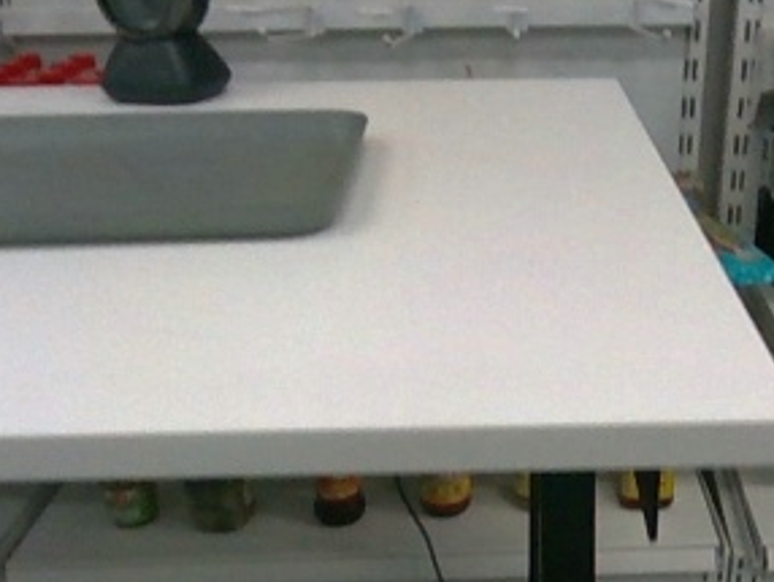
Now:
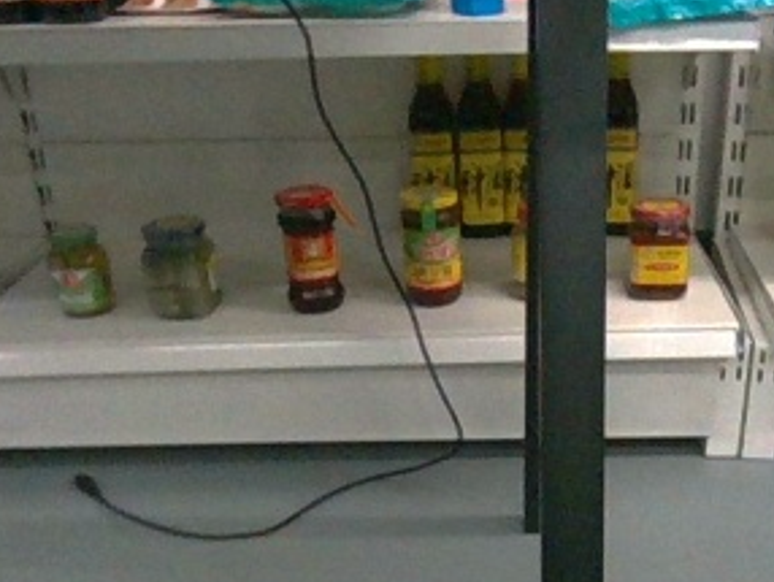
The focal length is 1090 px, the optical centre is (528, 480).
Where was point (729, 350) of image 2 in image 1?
[709, 565]
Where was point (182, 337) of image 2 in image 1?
[220, 546]
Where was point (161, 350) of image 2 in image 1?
[203, 566]
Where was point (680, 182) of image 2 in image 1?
hidden
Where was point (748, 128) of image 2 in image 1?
hidden
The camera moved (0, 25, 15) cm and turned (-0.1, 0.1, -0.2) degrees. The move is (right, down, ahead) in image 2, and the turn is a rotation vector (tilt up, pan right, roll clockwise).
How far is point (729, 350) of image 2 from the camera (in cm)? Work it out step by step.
Same point in image 1: (709, 565)
Lens distortion: small
With the camera's turn undone = (709, 565) rotated by (0.1, -0.1, 0.2) degrees = (707, 564)
Shift in y = 564 − 350 = 214 px
Pixels from centre = 564 − 480 = 84 px
Depth = (focal length × move down − pixels from centre × move ahead) / shift = (1090 × 25 − 84 × 15) / 214 = (27250 − 1260) / 214 = 25990 / 214 = 121.4 cm
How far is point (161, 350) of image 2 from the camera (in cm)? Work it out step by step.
Same point in image 1: (203, 566)
Lens distortion: small
With the camera's turn undone = (203, 566) rotated by (0.1, -0.1, 0.2) degrees = (201, 563)
Shift in y = 563 − 350 = 213 px
Pixels from centre = 563 − 480 = 83 px
Depth = (focal length × move down − pixels from centre × move ahead) / shift = (1090 × 25 − 83 × 15) / 213 = (27250 − 1245) / 213 = 26005 / 213 = 122.1 cm
